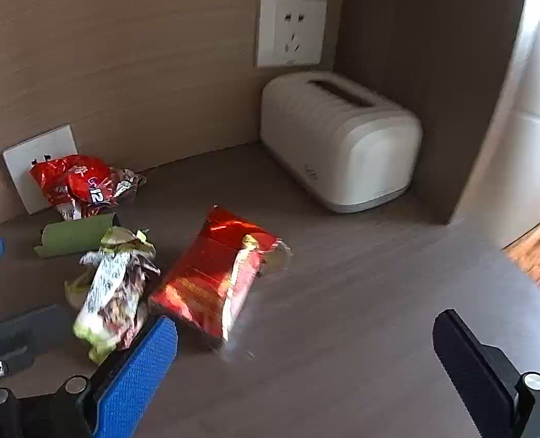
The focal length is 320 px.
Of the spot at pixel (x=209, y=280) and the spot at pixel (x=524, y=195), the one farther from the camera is the spot at pixel (x=524, y=195).
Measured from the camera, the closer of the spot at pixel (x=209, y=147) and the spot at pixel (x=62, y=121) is the spot at pixel (x=62, y=121).
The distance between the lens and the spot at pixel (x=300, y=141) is 29 centimeters.
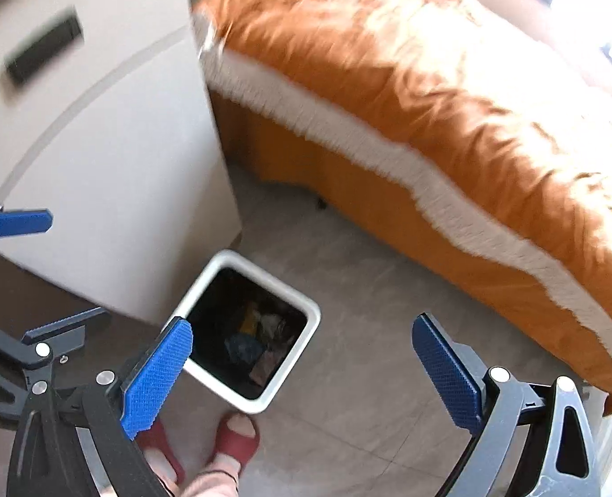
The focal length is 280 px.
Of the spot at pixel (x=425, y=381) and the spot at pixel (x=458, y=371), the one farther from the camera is the spot at pixel (x=425, y=381).
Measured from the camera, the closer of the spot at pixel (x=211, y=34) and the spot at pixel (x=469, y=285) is the spot at pixel (x=211, y=34).
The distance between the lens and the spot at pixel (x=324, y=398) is 62 centimeters.
